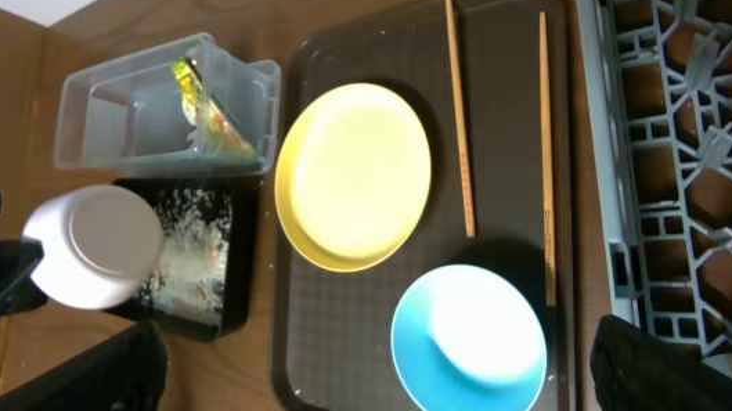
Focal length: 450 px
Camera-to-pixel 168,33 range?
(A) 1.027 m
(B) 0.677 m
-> B
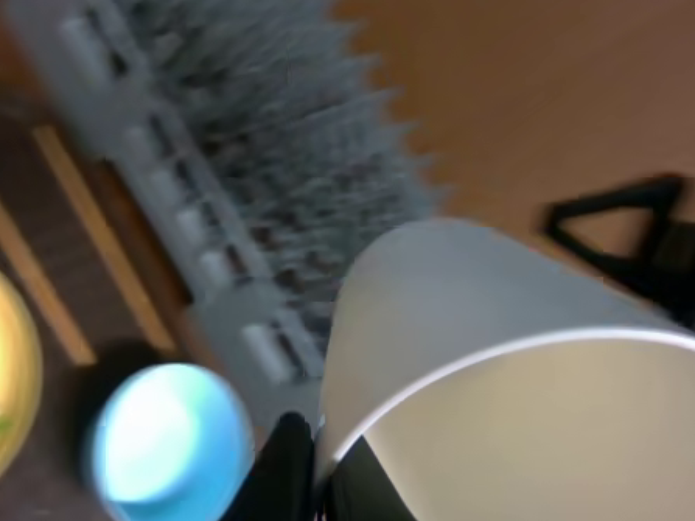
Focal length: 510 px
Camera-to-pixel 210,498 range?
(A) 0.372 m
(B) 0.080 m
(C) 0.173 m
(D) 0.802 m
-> A
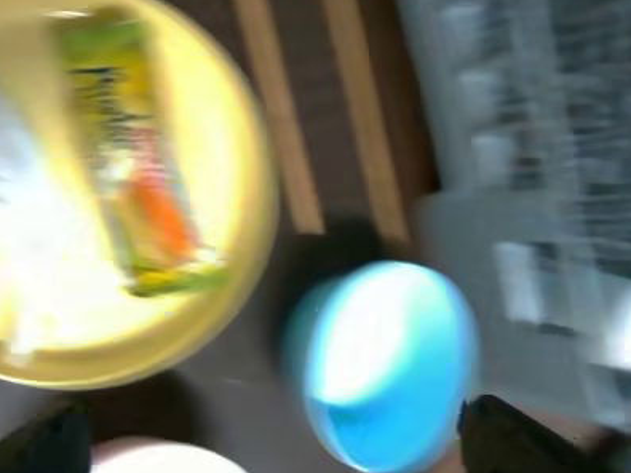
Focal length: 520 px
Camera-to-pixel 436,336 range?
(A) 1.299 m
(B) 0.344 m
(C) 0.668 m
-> B
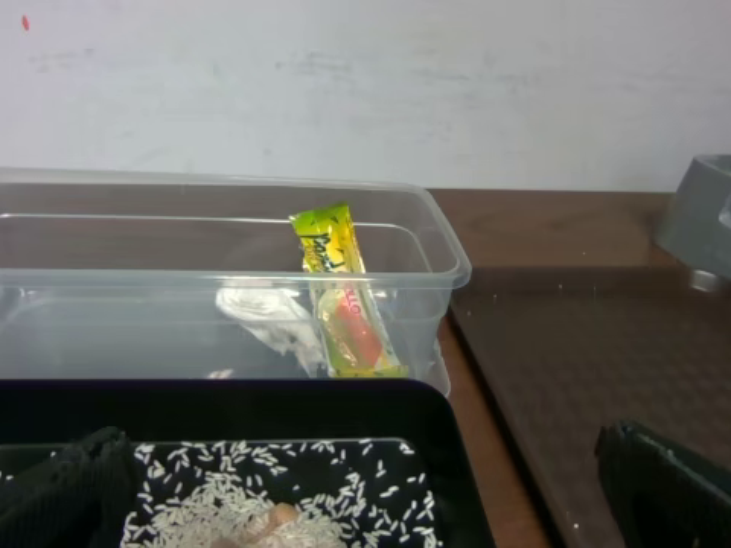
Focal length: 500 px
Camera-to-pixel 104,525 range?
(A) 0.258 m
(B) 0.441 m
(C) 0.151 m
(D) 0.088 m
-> D
